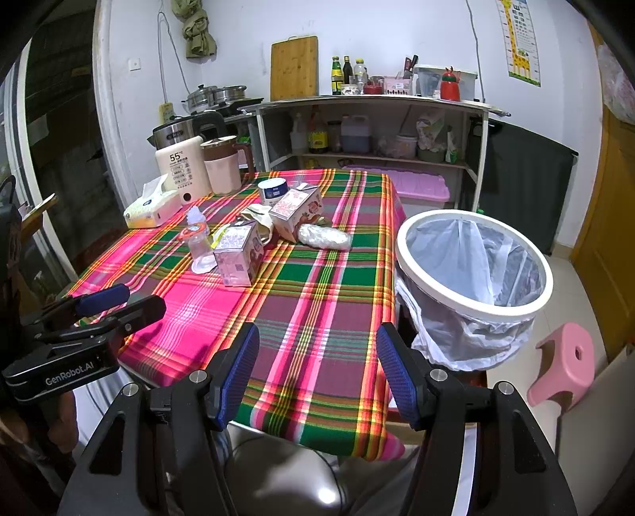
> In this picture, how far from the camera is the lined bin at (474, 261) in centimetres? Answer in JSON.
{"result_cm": 37.6}
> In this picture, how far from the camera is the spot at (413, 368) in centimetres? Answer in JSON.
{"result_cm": 8.0}
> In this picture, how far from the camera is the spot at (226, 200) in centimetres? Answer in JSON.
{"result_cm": 51.0}
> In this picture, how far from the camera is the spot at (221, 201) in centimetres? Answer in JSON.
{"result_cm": 51.2}
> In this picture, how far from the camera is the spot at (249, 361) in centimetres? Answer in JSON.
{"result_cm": 10.1}
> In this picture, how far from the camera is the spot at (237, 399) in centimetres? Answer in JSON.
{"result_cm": 8.0}
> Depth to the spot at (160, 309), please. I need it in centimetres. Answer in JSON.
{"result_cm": 14.9}
